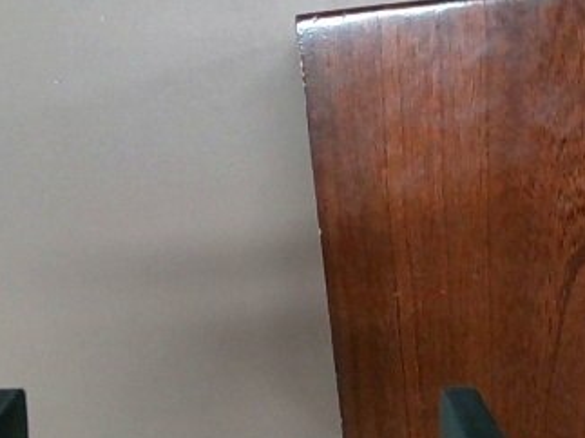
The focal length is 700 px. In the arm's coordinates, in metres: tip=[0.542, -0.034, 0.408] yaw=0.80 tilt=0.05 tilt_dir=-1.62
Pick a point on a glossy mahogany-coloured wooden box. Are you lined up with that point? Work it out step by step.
Glossy mahogany-coloured wooden box: at (560, 172)
Spot straight below the gripper: (287, 162)
Error right in the image: about 0.147 m
Error up in the image: about 0.023 m
Image right, in the arm's axes = (cos(yaw), sin(yaw)) = (cos(0.80), sin(0.80)) = (0.697, 0.717)
Image up, in the arm's axes = (-sin(yaw), cos(yaw)) = (-0.717, 0.697)
Move = error right * image right + error up * image up = 0.147 * (0.697, 0.717) + 0.023 * (-0.717, 0.697) = (0.086, 0.121) m
New position = tip + move = (0.542, -0.034) + (0.086, 0.121) = (0.628, 0.087) m
Distance to move = sqrt(0.086^2 + 0.121^2) = 0.148 m
Lined up (within 0.02 m)? 0.148 >= 0.02, so no
